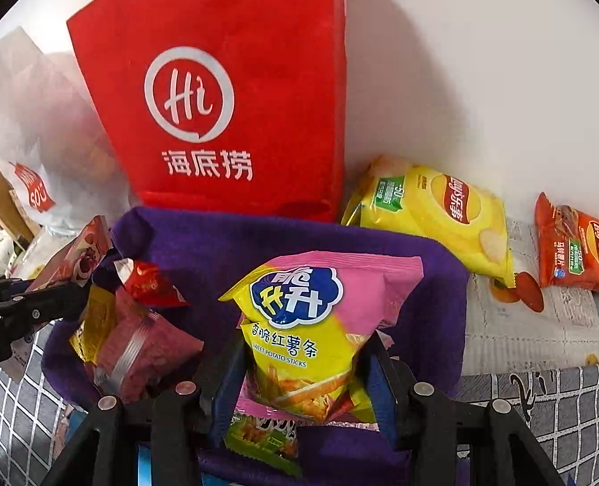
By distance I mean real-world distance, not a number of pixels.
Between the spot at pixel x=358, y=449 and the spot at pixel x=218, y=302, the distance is 16.2cm.
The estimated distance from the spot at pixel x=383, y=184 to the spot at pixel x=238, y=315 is 17.7cm.
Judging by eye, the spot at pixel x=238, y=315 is 21.7cm from the camera.
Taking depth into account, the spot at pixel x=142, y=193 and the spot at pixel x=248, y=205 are 13.8cm apart.
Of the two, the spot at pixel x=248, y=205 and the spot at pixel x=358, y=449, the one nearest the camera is the spot at pixel x=358, y=449.
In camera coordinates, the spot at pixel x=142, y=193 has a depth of 27.3cm.
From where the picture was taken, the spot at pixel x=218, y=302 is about 22.6cm away.
